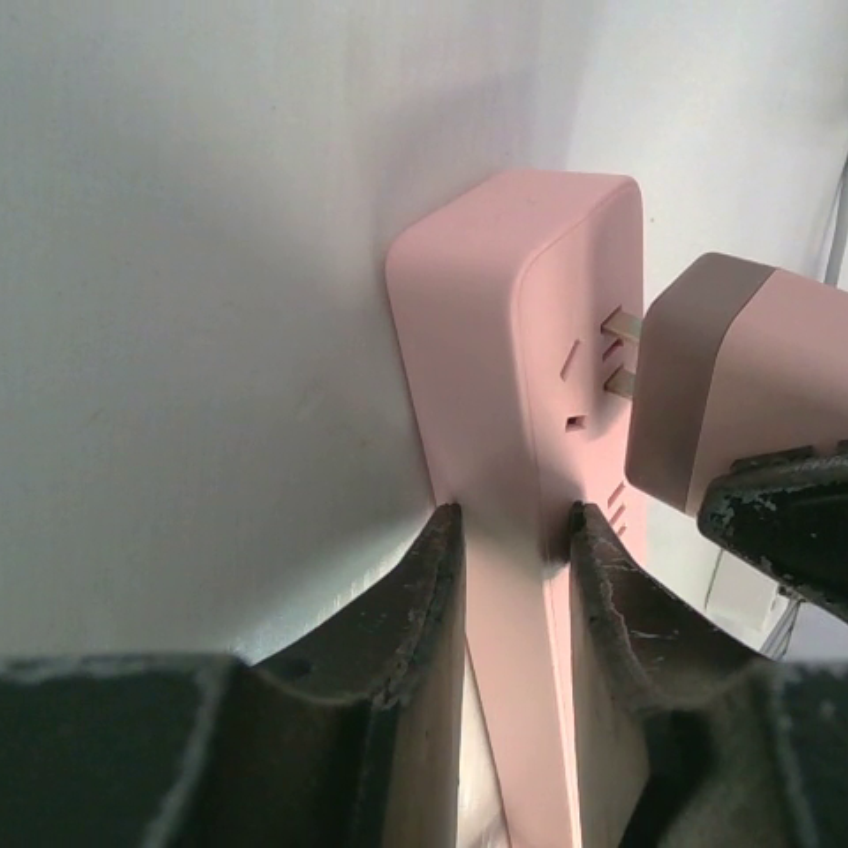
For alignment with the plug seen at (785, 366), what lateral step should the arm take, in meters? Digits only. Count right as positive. 0.040
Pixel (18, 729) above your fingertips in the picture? no
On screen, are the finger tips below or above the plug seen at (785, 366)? below
